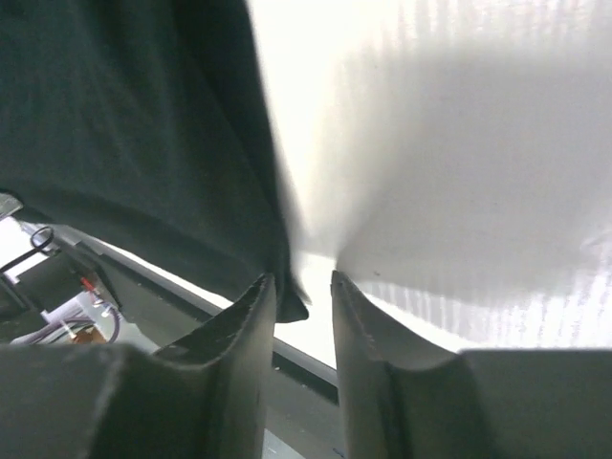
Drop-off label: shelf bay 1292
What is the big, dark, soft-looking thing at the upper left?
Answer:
It is a piece of dark cloth, possibly a garment.
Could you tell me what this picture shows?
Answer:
A dark gripper is held over a pale, ribbed surface beside a piece of dark fabric, with some cables and other clutter at the lower left.
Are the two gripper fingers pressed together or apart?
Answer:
They are apart, with a gap between their tips.
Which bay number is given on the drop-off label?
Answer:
The label gives bay 1292.
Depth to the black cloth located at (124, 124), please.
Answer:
167 millimetres
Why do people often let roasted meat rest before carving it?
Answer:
Resting helps the meat hold on to more of its juices when it is cut.
